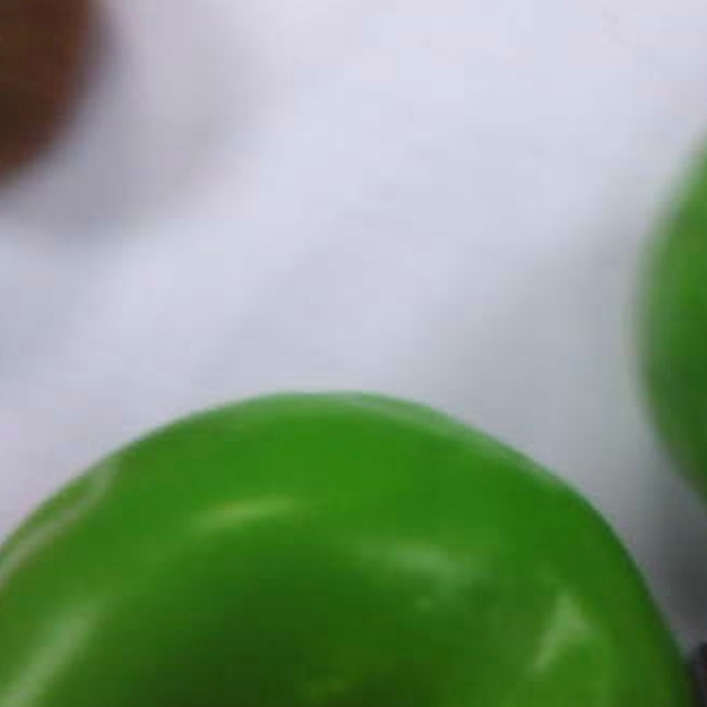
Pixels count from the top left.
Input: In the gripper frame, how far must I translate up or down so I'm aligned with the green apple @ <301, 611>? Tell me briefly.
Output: Go 15 mm up.
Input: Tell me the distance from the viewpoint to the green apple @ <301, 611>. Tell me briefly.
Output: About 82 mm.
